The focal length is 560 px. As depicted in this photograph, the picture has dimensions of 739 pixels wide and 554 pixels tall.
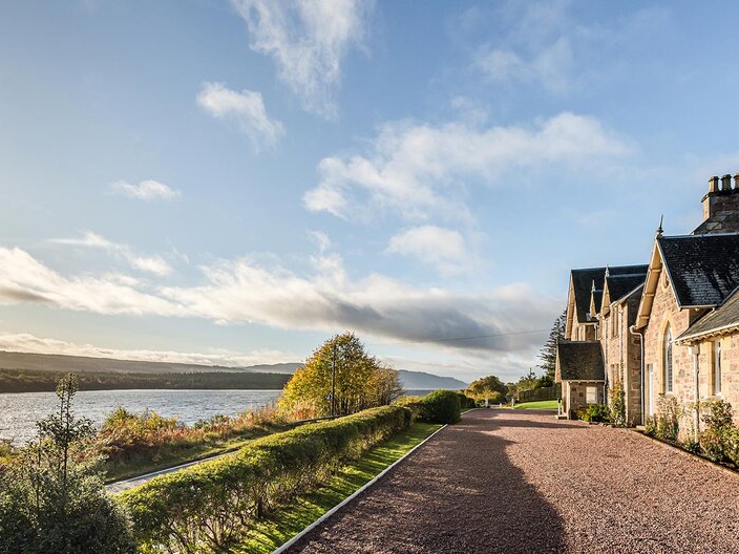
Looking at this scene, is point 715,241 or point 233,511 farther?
point 715,241

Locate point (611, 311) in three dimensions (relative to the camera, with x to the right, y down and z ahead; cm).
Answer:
(1255, 178, 2954)

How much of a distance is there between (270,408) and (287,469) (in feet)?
73.2

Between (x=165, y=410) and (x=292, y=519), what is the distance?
43213 millimetres

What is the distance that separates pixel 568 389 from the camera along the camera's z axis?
3244 cm

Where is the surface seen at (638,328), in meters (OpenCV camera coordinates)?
(11.06, 2.14, 23.41)

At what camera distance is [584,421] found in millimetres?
29516

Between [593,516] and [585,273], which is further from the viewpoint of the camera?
[585,273]

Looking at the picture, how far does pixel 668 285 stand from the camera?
65.7 feet

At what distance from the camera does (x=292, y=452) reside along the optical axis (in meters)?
10.4

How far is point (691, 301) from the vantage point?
18091 mm

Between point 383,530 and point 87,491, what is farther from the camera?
point 383,530

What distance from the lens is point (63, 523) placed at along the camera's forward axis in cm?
511

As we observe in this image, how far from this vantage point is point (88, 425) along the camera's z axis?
569 centimetres

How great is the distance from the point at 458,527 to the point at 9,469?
6.14 metres

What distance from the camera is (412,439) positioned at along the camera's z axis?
819 inches

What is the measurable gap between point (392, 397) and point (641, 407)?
25312mm

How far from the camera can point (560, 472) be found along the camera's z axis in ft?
43.7

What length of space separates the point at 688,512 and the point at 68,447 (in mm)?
9557

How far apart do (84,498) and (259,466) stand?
13.2 ft

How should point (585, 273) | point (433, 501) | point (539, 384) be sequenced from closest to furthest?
point (433, 501) < point (585, 273) < point (539, 384)

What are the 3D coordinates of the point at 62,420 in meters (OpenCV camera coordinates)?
(-3.08, 1.43, 5.58)

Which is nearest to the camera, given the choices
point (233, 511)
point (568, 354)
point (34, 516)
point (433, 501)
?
point (34, 516)
